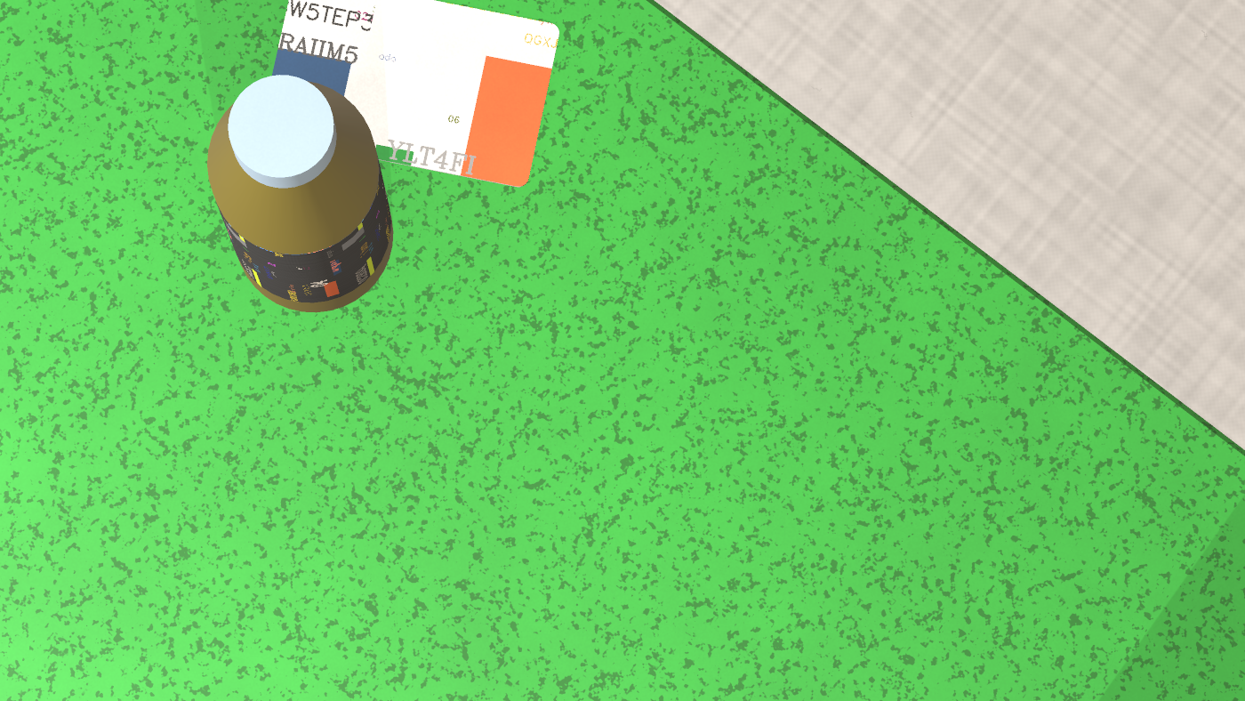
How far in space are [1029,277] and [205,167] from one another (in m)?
0.74

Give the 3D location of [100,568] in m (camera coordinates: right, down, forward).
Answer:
(-0.161, 0.067, 1.431)

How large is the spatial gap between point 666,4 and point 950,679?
779 mm

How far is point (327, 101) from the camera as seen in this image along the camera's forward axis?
1344 mm

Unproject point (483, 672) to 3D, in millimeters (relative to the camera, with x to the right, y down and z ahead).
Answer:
(-43, 99, 1424)

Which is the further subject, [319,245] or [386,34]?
[386,34]

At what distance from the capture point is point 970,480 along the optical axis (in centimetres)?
143.6

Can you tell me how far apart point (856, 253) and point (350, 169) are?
18.7 cm

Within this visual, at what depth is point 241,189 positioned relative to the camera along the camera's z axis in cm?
133.9

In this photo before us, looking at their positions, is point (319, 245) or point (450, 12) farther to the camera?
point (450, 12)

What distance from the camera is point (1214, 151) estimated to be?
7.017 feet

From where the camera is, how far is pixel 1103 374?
1.44m

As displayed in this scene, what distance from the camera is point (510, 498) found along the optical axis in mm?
1435

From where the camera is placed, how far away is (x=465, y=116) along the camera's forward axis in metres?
1.46

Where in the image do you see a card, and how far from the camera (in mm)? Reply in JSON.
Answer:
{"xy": [429, 79], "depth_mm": 1461}

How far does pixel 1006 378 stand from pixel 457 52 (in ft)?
0.66

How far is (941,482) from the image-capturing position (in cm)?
143.6
